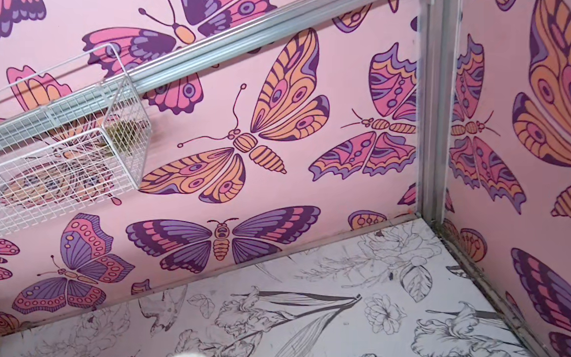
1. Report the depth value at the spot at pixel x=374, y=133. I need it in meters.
0.618 meters.
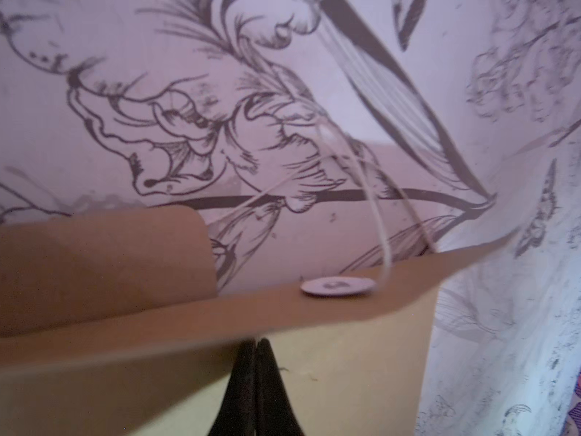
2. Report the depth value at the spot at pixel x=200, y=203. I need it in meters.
0.082 meters.
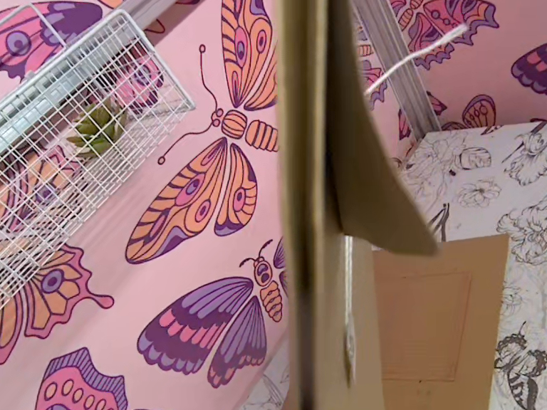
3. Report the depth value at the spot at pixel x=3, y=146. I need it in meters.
0.445 meters.
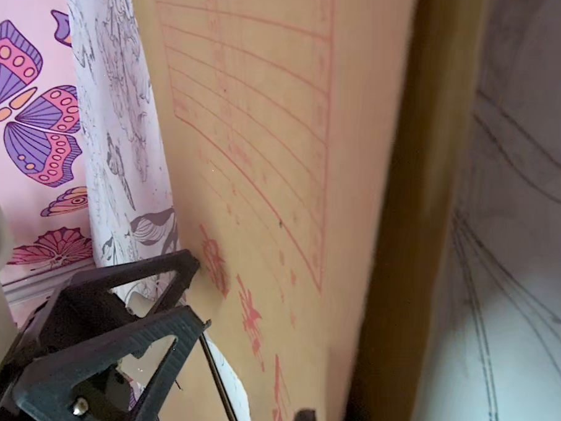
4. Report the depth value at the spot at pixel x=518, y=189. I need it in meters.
0.083 meters.
